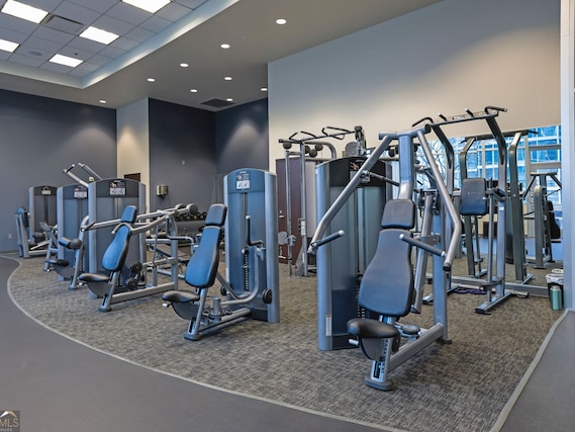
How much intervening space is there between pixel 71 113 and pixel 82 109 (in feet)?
1.11

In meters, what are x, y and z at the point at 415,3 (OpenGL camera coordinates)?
(1.88, 3.11, -5.84)

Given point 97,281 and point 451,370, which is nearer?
point 451,370

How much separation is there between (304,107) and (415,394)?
6191mm

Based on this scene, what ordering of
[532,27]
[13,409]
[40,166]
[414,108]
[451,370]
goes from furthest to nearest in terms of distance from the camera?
[40,166] → [414,108] → [532,27] → [451,370] → [13,409]

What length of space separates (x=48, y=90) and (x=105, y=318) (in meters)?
8.26

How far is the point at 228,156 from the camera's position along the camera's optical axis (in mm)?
11660

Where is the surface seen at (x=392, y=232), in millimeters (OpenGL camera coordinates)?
(680, -105, -2580)

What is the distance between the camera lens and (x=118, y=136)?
11588mm

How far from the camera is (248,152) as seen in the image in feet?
36.2

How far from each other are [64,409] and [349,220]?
2.24m

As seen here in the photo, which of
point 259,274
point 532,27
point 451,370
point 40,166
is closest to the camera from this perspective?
point 451,370

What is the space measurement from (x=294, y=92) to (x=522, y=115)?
4.06 m

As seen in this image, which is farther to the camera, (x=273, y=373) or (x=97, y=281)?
(x=97, y=281)

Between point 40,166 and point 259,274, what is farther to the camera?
point 40,166

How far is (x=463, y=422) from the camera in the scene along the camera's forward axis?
1.97 m

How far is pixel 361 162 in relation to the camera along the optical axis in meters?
3.27

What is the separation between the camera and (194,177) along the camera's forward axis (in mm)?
11606

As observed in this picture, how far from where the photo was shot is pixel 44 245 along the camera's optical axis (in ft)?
30.9

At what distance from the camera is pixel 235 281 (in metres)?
4.09

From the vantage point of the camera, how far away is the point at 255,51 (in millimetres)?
7492

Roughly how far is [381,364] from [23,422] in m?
1.95

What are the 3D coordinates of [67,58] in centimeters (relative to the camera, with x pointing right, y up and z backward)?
(-468, 334, -829)
